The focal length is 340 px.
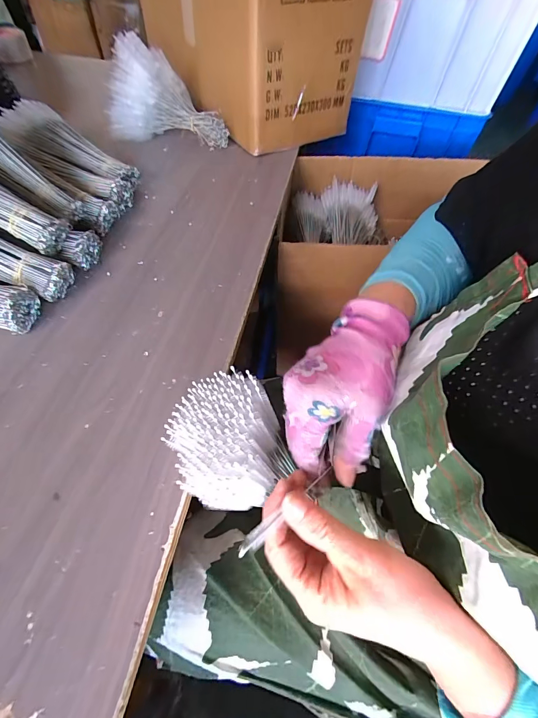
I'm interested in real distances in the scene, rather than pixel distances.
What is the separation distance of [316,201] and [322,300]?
0.806 feet

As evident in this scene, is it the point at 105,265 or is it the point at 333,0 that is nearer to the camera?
the point at 105,265

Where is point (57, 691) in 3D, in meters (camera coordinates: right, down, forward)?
(-0.137, 0.216, 0.222)

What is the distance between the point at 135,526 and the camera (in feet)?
0.923

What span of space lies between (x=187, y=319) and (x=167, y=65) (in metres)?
0.580

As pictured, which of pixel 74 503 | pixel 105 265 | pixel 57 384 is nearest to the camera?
pixel 74 503

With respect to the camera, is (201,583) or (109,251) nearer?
(201,583)

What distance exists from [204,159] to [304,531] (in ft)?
2.233

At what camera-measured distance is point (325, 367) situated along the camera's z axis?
0.241 m

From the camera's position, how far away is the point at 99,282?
1.473 ft

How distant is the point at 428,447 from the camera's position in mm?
162

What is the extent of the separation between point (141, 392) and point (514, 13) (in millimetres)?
882

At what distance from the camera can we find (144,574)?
263 mm

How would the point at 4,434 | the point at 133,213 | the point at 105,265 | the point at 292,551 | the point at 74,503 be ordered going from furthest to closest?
the point at 133,213
the point at 105,265
the point at 4,434
the point at 74,503
the point at 292,551

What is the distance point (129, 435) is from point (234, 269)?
0.260 metres

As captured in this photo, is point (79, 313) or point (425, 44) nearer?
point (79, 313)

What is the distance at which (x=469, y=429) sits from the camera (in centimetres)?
20.9

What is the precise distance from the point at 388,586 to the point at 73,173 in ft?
2.132

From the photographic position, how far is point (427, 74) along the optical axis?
74.4cm

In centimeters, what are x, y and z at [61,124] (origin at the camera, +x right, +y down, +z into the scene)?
(-36.0, -40.6, 59.3)

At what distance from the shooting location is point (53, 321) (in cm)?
40.6

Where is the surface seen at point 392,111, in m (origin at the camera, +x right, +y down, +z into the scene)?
(0.279, -0.558, 0.772)

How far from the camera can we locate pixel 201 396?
30.2 centimetres
